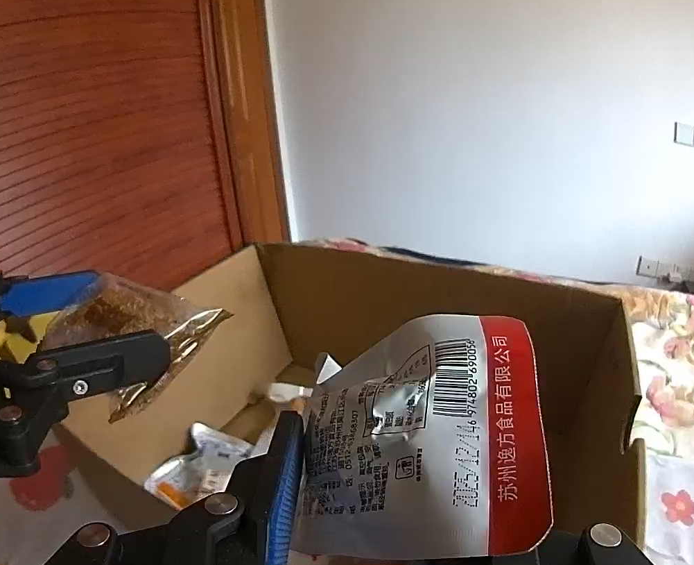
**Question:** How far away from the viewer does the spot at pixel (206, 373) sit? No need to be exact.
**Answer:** About 13 in.

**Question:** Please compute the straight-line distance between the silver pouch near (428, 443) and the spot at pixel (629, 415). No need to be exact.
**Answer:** About 6 in.

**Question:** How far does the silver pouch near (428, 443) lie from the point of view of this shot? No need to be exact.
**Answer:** About 3 in.

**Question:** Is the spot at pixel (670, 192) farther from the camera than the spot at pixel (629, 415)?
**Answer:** Yes.

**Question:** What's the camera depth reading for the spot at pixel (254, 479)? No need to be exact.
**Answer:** About 3 in.

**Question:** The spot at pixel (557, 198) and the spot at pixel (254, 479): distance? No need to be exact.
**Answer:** About 73 in.

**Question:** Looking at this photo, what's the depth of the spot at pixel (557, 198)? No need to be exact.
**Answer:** About 64 in.

